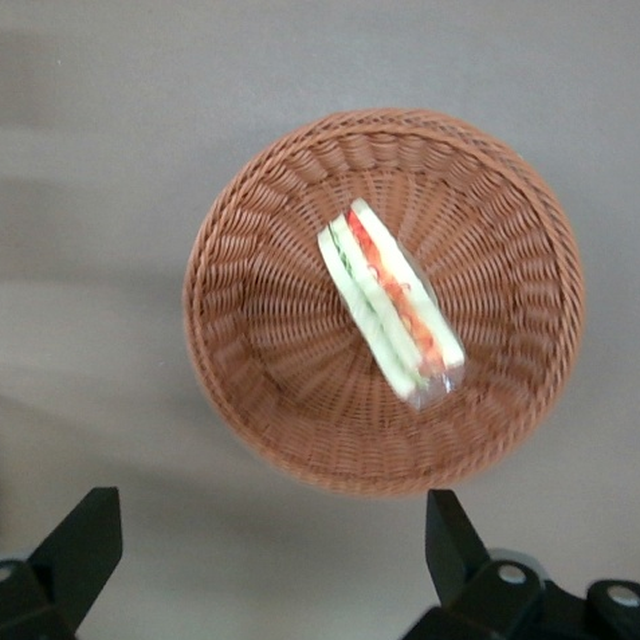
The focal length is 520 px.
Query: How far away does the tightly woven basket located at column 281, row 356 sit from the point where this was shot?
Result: 44.1 cm
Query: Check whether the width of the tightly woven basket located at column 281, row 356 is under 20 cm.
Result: no
